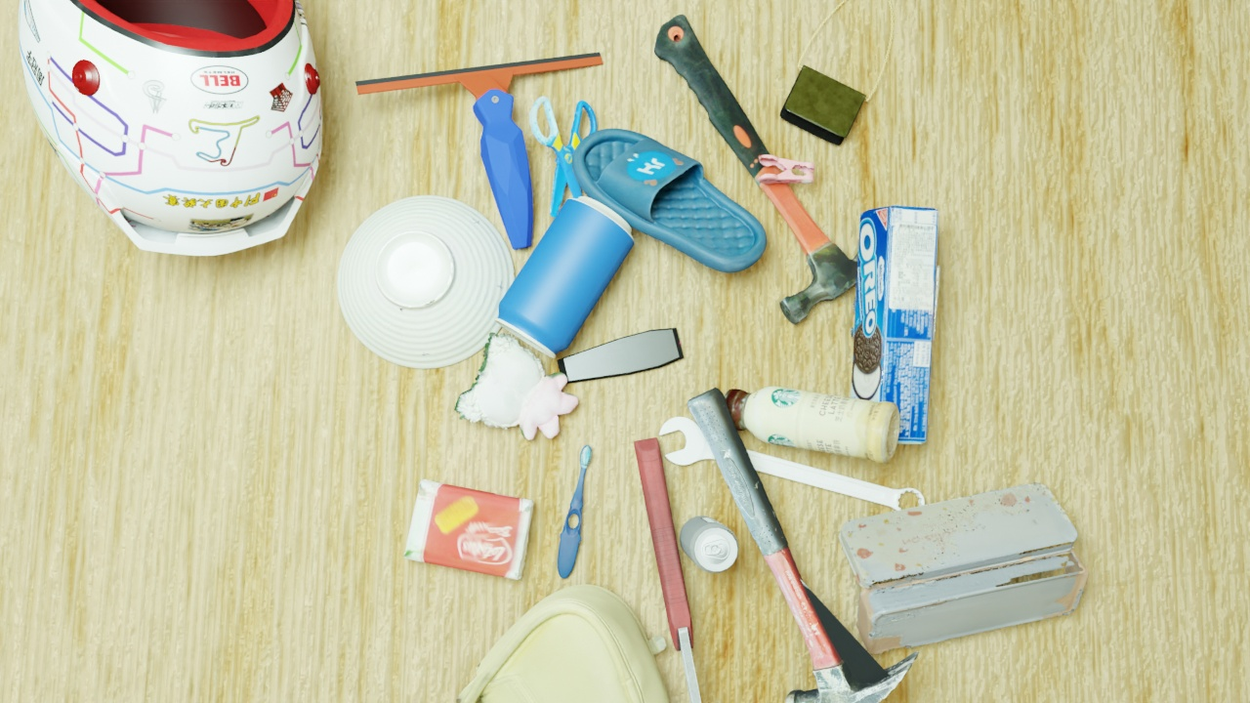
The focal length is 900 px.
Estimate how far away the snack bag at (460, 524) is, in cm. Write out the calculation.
Opposite edges: (412, 519), (528, 540)
Actual size parallel to the image plane ≈ 11.4 cm
Apparent size = √((528 − 412)² + (540 − 519)²) = 118 px
Distance = focal length × actual size ÷ apparent size = 900 × 11.4 ÷ 118 = 86.9 cm
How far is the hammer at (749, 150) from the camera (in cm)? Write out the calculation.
Opposite edges: (657, 35), (834, 298)
Actual size parallel to the image plane ≈ 32.4 cm
Apparent size = √((834 − 657)² + (298 − 35)²) = 317 px
Distance = focal length × actual size ÷ apparent size = 900 × 32.4 ÷ 317 = 92.0 cm
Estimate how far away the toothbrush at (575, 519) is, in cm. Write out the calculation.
Opposite edges: (583, 445), (564, 578)
Actual size parallel to the image plane ≈ 13.2 cm
Apparent size = √((583 − 564)² + (578 − 445)²) = 134 px
Distance = focal length × actual size ÷ apparent size = 900 × 13.2 ÷ 134 = 88.7 cm
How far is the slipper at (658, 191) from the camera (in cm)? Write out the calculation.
Opposite edges: (575, 148), (766, 246)
Actual size parallel to the image plane ≈ 20.9 cm
Apparent size = √((766 − 575)² + (246 − 148)²) = 215 px
Distance = focal length × actual size ÷ apparent size = 900 × 20.9 ÷ 215 = 87.5 cm
